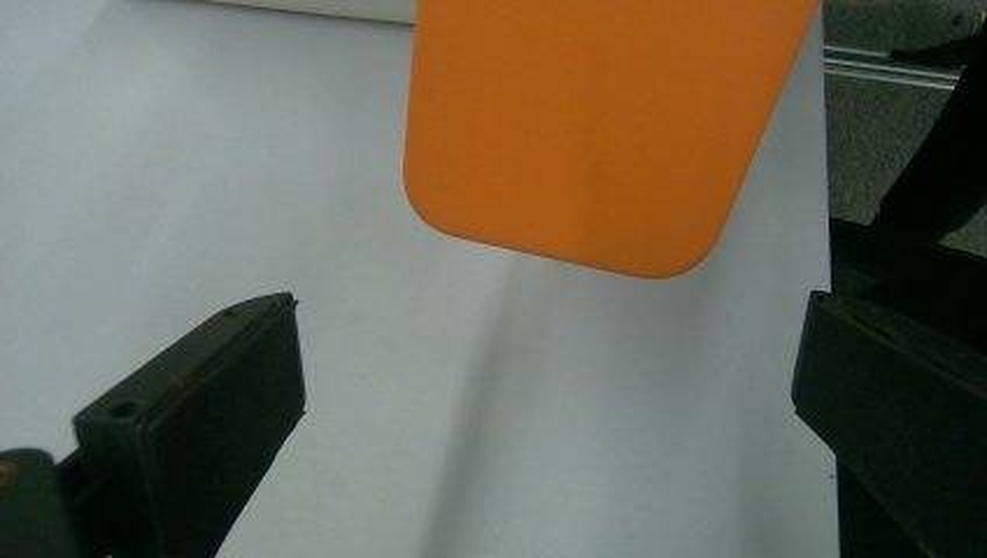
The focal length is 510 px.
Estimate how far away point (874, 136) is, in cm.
97.3
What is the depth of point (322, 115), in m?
0.243
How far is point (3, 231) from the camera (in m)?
0.223
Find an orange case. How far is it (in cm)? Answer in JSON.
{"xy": [590, 108], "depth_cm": 10.6}
